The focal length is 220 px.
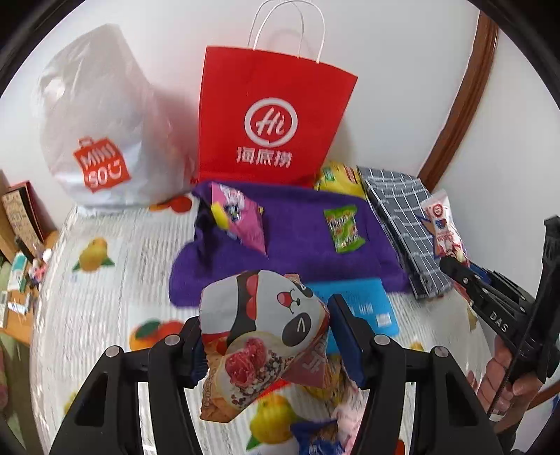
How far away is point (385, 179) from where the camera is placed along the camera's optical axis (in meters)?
0.481

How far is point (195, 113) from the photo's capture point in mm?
356

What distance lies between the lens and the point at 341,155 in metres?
0.512

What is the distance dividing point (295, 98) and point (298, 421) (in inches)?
17.05

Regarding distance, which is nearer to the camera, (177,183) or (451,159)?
(177,183)

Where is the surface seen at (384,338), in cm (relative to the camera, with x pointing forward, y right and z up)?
(7.1, 4.2, -3.7)

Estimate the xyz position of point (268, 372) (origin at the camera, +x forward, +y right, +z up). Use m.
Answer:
(0.073, -0.003, -0.050)

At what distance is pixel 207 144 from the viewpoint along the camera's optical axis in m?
0.311

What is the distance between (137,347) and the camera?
0.197m

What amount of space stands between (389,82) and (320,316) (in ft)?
1.830

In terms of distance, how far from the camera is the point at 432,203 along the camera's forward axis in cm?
16.2

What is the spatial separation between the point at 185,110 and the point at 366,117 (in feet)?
1.367

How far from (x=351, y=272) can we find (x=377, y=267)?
5.8 centimetres

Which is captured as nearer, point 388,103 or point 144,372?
point 144,372

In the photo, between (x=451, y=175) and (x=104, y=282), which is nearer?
(x=104, y=282)

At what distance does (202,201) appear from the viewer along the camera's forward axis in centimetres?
33.4

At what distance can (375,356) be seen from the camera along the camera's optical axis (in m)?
0.065
